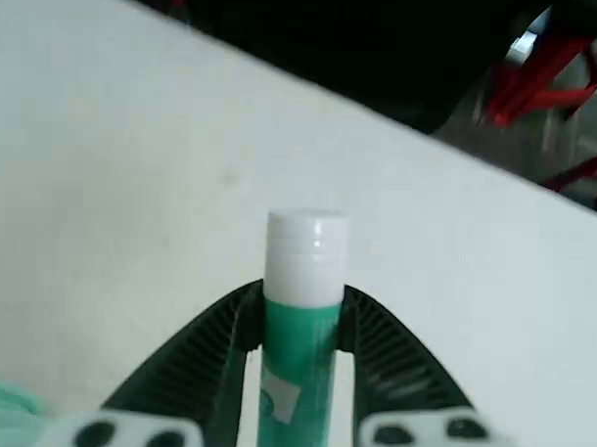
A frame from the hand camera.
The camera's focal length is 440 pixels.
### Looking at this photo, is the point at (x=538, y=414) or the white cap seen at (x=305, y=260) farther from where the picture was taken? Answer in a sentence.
My answer is the point at (x=538, y=414).

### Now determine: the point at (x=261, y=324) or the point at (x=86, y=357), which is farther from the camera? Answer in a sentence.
That would be the point at (x=86, y=357).

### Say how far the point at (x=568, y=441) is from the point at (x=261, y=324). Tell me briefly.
Roughly 33.4 centimetres in a straight line.

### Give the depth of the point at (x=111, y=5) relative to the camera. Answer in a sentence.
The point at (x=111, y=5) sits about 34.0 centimetres away.

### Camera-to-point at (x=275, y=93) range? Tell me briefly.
Around 35.7 centimetres.

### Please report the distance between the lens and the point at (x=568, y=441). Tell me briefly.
Maybe 33.5 centimetres.

